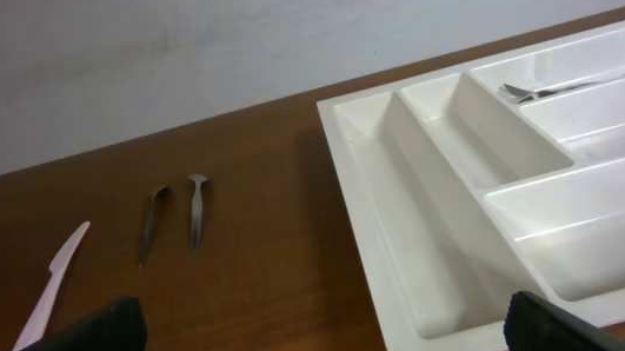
Measured against the metal utensil at pixel [194, 177], does the pale pink knife at pixel [33, 331] sit left or right in the frame? left
Should the pale pink knife at pixel [33, 331] go down or up in the frame in order to reach the metal utensil at pixel [194, 177]? up
